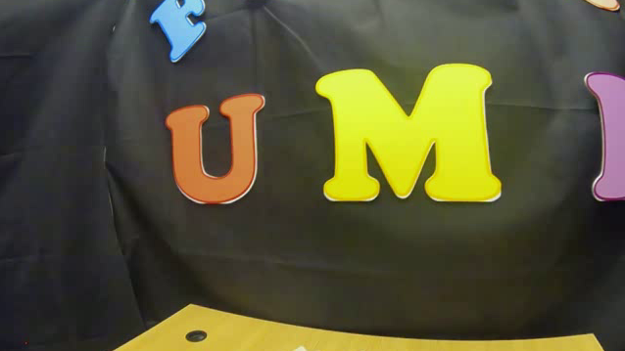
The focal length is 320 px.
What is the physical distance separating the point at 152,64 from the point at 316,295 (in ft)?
3.07

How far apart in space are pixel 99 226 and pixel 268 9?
36.51 inches

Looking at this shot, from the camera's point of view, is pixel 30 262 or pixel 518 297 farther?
pixel 30 262

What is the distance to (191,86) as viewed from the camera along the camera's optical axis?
0.82m

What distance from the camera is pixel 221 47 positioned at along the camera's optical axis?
784 millimetres

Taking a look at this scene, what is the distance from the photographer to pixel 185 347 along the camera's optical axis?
584 millimetres

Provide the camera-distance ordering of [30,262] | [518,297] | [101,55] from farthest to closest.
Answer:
1. [101,55]
2. [30,262]
3. [518,297]

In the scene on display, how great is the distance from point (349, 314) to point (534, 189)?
1.743 ft

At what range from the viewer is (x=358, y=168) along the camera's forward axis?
2.181 feet

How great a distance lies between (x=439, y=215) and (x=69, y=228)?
1.06 meters

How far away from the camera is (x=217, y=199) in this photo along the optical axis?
2.604 feet

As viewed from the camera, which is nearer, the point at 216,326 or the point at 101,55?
the point at 216,326

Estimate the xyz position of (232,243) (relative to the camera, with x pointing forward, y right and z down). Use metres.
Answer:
(0.775, -0.208, 0.200)

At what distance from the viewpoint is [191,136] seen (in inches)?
32.30

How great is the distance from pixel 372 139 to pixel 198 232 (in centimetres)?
54.1

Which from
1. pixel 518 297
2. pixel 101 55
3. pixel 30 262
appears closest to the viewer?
pixel 518 297

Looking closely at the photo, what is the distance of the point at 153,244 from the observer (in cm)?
87.5

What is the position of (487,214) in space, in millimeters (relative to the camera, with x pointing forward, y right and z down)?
(564, 360, 75)

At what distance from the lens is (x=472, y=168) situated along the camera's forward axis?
1.890 feet

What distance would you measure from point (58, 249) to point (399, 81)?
3.659 feet

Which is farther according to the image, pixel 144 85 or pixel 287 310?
pixel 144 85

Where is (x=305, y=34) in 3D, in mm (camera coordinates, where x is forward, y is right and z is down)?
(709, -9, -403)

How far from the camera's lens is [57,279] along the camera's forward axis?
71.7cm
